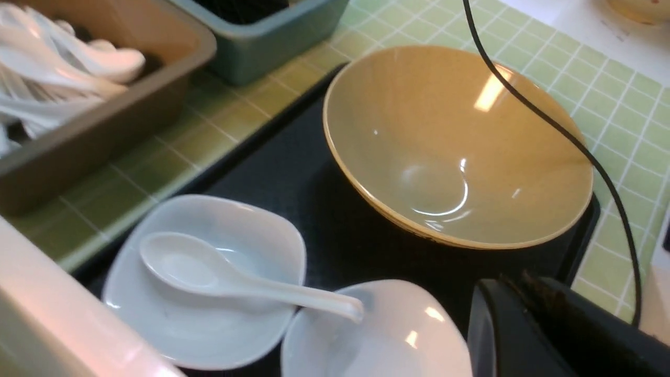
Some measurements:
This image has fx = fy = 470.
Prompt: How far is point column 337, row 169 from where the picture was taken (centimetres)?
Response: Approx. 45.1 centimeters.

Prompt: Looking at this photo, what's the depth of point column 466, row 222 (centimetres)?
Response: Approx. 41.8 centimeters.

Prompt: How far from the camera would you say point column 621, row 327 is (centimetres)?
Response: Approx. 8.9 centimeters.

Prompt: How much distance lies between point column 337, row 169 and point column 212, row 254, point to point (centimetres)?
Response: Approx. 14.9 centimeters.

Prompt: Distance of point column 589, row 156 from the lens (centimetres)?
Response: Approx. 38.6 centimeters.

